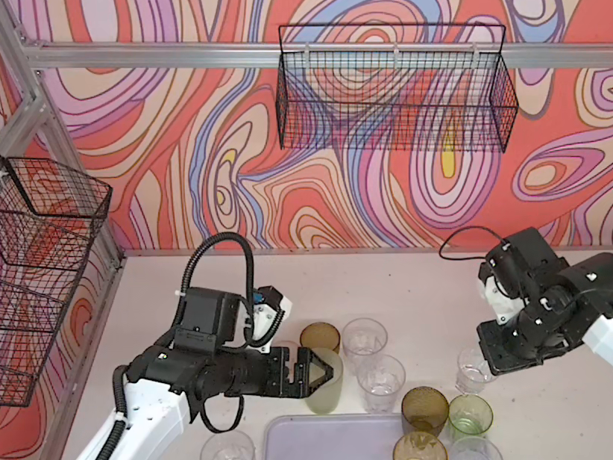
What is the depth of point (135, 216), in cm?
119.5
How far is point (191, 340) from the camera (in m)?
0.628
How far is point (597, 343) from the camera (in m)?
0.524
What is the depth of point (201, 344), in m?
0.626
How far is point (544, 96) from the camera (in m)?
1.003
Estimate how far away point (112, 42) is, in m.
0.910
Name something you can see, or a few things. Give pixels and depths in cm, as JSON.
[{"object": "yellow smooth cup", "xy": [419, 459], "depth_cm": 91.6}]
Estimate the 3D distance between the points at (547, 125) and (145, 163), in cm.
78.5
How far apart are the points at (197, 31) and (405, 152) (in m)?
0.435
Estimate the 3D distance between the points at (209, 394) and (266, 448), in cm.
36.0
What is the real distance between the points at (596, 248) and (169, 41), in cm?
99.3
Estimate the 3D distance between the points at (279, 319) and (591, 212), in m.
0.838
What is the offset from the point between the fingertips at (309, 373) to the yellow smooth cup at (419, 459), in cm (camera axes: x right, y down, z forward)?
17.6, 15.9, 11.2
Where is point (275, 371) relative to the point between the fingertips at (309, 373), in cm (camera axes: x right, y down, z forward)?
-3.5, -1.4, -10.0
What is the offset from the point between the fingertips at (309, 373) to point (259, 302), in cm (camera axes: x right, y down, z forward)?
-6.1, -10.4, -6.8
